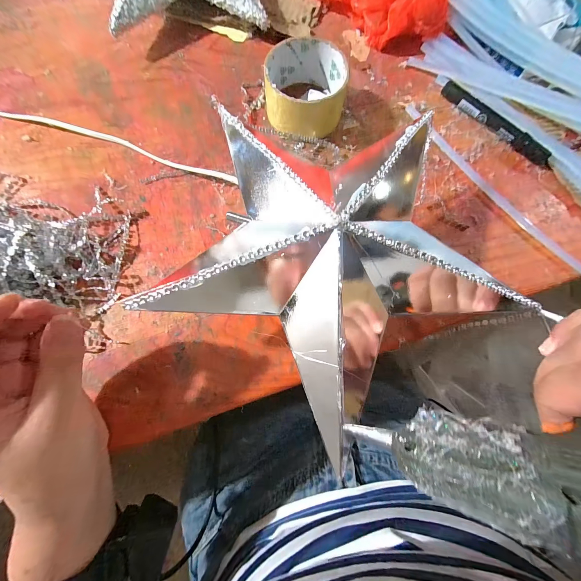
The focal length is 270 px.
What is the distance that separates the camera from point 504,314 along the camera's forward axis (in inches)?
7.75

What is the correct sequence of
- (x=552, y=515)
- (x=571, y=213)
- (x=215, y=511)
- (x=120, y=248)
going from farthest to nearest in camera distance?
1. (x=215, y=511)
2. (x=571, y=213)
3. (x=120, y=248)
4. (x=552, y=515)

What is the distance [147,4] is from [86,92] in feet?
0.376

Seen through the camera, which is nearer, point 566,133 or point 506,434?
point 506,434

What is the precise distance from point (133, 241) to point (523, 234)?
382 millimetres

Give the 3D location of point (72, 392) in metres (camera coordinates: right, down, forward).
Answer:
(-0.131, 0.061, 0.161)

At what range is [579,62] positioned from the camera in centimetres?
28.7

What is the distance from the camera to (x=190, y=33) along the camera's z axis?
323 mm

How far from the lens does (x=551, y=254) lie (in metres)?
0.263

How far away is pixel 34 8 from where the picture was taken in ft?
1.075

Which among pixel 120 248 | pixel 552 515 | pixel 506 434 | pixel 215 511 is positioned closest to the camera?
pixel 552 515

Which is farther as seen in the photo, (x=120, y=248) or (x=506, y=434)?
(x=120, y=248)

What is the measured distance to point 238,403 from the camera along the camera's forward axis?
0.223 m

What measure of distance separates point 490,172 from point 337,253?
9.93 inches

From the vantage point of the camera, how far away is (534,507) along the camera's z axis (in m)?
0.084

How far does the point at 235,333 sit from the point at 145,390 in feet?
0.285

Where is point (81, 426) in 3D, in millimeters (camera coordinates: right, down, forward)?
(-129, 85, 166)

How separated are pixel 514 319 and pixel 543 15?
0.352 meters

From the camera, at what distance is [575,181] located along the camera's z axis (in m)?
0.277

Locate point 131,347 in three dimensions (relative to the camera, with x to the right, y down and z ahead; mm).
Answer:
(-137, 49, 232)

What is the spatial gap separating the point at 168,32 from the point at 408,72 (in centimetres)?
29.1

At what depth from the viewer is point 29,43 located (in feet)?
1.028

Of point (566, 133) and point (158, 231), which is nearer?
point (158, 231)
